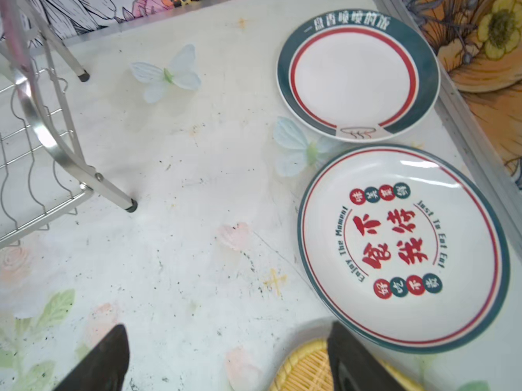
> Going 0.08 m along the direction the fingers point: short of the red-lettered plate at [403, 244] still? Return a boolean.
True
> Going 0.17 m along the direction the fingers point: short of the teal-rimmed plate at [358, 75] still? Return a boolean.
True
> Going 0.06 m along the direction the fingers point: short of the yellow woven plate at [302, 379] still? Return a boolean.
True
